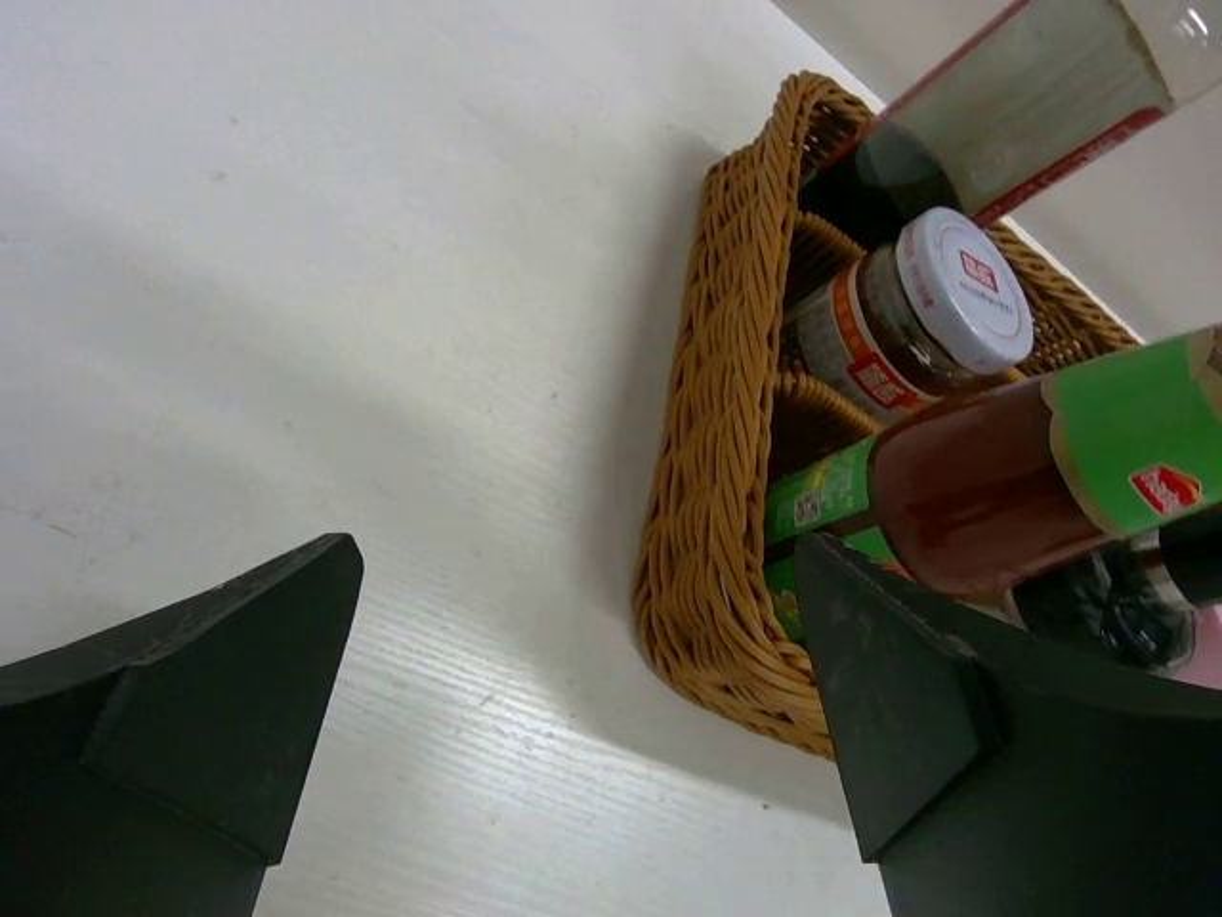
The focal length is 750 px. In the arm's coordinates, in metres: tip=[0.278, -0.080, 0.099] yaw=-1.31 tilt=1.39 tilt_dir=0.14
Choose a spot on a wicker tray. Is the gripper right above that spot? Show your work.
Wicker tray: pixel (749, 421)
Where the gripper would land: (417, 643)
Offset right in the picture ~ 0.075 m
Offset up in the picture ~ 0.065 m
Picture right, in the arm's axes = (cos(yaw), sin(yaw)) = (cos(-1.31), sin(-1.31)) = (0.258, -0.966)
Picture up, in the arm's axes = (-sin(yaw), cos(yaw)) = (0.966, 0.258)
Move = offset right * picture right + offset up * picture up = 0.075 * (0.258, -0.966) + 0.065 * (0.966, 0.258) = (0.082, -0.056) m
New position = tip + move = (0.278, -0.080) + (0.082, -0.056) = (0.360, -0.136) m
Length of the move = sqrt(0.082**2 + (-0.056)**2) = 0.099 m
Lined up (within 0.02 m)? 0.099 >= 0.02, so no
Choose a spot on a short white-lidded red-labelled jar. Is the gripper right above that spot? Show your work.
Short white-lidded red-labelled jar: pixel (923, 319)
Where the gripper would land: (417, 643)
Offset right in the picture ~ 0.127 m
Offset up in the picture ~ 0.104 m
Picture right, in the arm's axes = (cos(yaw), sin(yaw)) = (cos(-1.31), sin(-1.31)) = (0.258, -0.966)
Picture up, in the arm's axes = (-sin(yaw), cos(yaw)) = (0.966, 0.258)
Move = offset right * picture right + offset up * picture up = 0.127 * (0.258, -0.966) + 0.104 * (0.966, 0.258) = (0.133, -0.096) m
New position = tip + move = (0.278, -0.080) + (0.133, -0.096) = (0.411, -0.176) m
Length of the move = sqrt(0.133**2 + (-0.096)**2) = 0.164 m
Lined up (within 0.02 m)? 0.164 >= 0.02, so no
